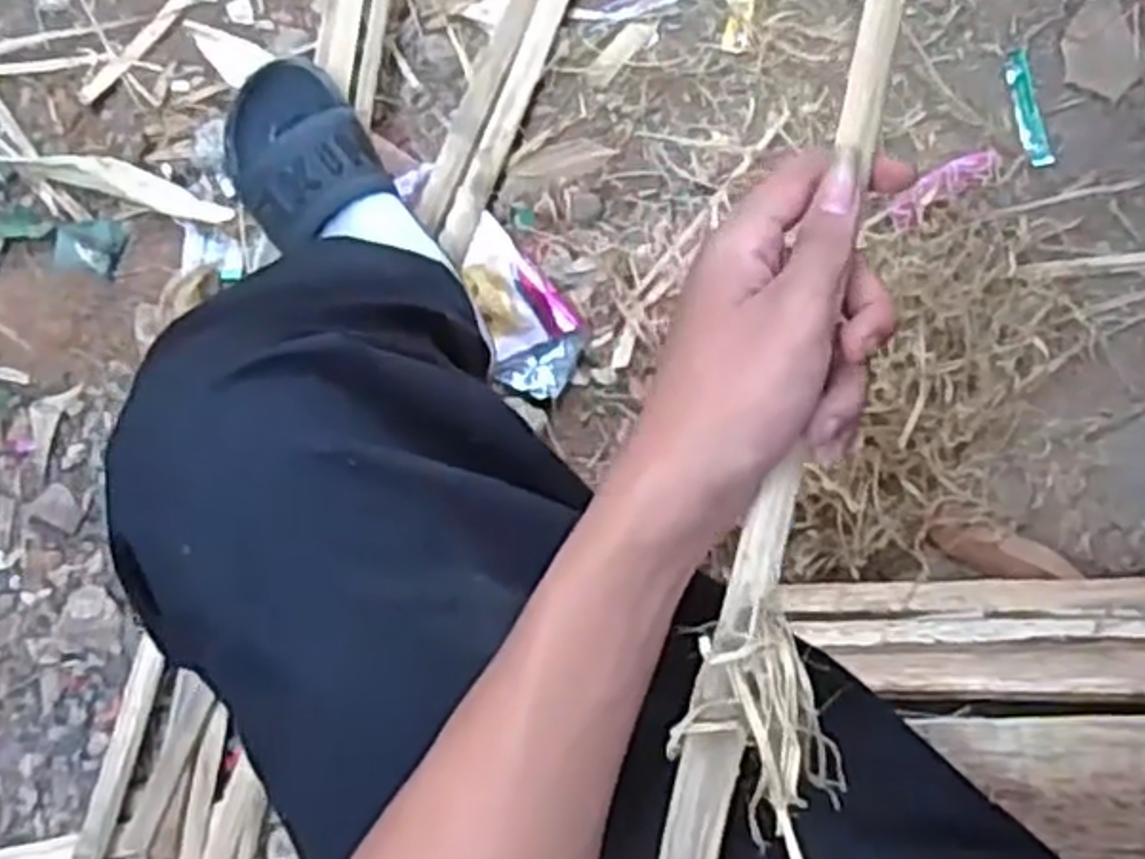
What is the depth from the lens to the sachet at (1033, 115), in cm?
84.8
